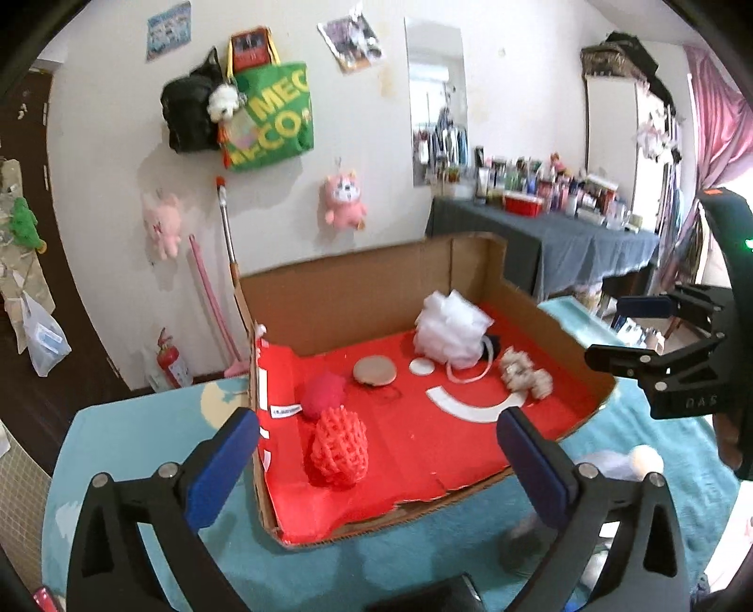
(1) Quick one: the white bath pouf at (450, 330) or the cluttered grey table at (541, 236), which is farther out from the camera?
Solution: the cluttered grey table
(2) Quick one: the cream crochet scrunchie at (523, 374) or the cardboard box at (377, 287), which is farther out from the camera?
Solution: the cardboard box
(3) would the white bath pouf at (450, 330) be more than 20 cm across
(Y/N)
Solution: N
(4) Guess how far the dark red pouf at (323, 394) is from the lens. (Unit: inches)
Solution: 11.9 in
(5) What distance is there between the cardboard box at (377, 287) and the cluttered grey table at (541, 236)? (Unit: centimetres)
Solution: 66.3 cm
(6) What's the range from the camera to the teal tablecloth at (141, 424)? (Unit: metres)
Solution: 0.293 m
